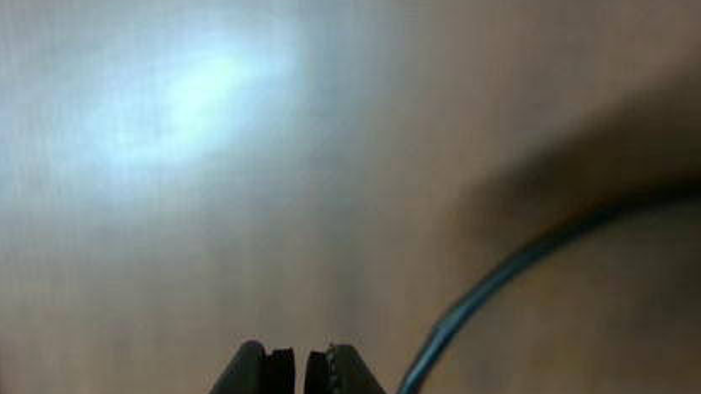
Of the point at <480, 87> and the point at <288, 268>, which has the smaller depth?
The point at <480, 87>
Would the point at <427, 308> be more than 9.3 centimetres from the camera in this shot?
Yep
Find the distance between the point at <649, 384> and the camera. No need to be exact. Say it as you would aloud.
Fifteen centimetres
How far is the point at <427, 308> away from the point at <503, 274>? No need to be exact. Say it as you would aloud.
Two centimetres
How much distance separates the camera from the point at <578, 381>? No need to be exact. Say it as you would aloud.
Fifteen centimetres
